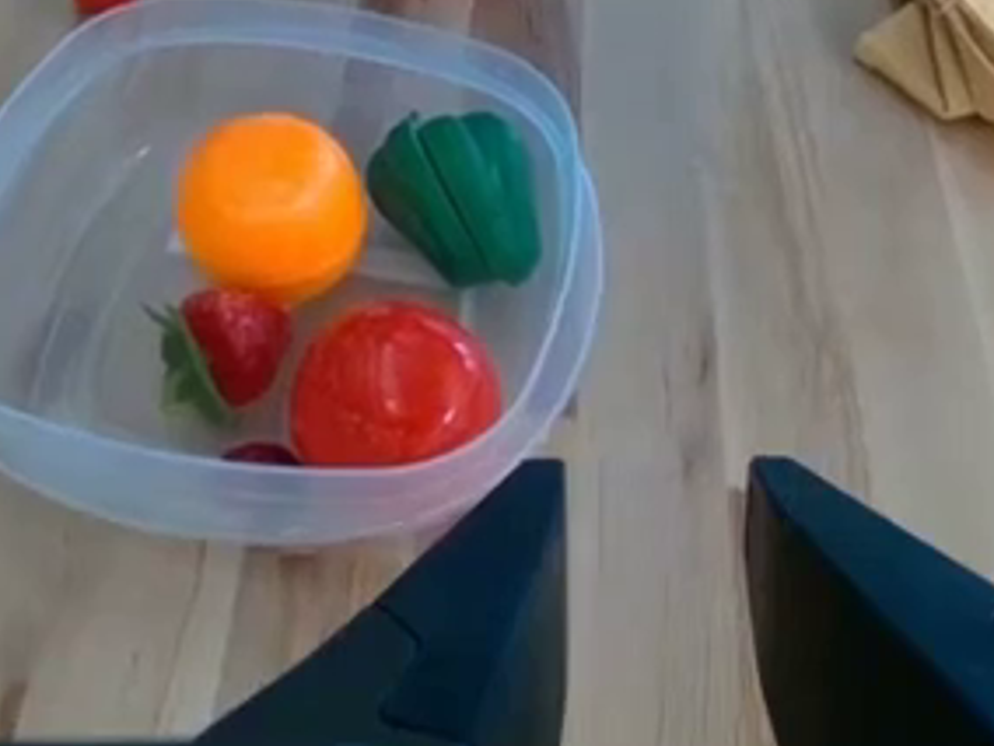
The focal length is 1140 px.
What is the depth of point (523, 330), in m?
0.347
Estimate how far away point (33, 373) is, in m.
0.319
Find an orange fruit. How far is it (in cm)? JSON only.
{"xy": [267, 183], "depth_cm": 30.6}
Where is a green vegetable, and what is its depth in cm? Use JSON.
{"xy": [446, 173], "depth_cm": 33.1}
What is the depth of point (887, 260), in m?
0.391
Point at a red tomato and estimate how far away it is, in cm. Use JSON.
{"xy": [397, 394], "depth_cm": 28.4}
